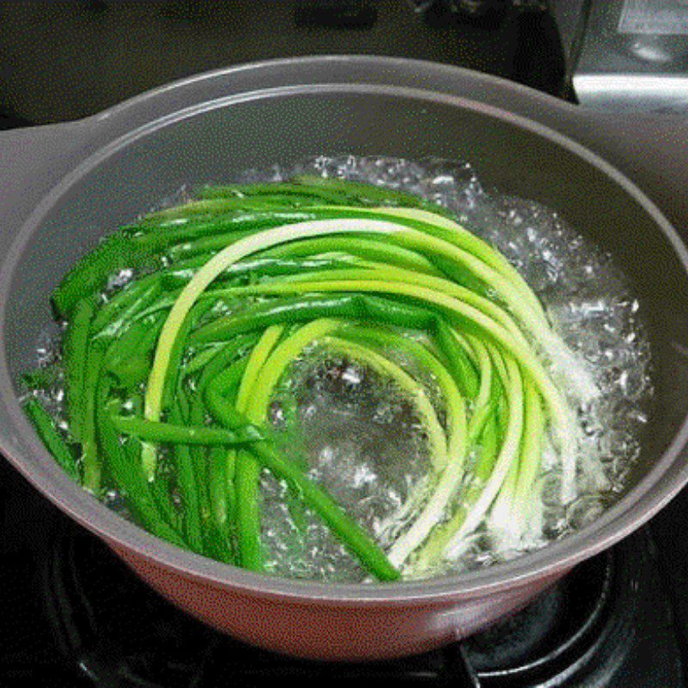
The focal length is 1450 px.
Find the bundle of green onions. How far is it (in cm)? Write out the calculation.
Pixel: (249, 332)
Endpoints: (30, 375), (589, 379)
Span in the image = sqrt((589 - 30)^2 + (379 - 375)^2) = 559 px
Actual span ≈ 19.5 cm
Distance = focal length * actual span / span in the image = 1450 * 19.5 / 559 = 50.6 cm
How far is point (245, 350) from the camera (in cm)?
51.3
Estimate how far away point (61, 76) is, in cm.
65.9
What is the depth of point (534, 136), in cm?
51.8
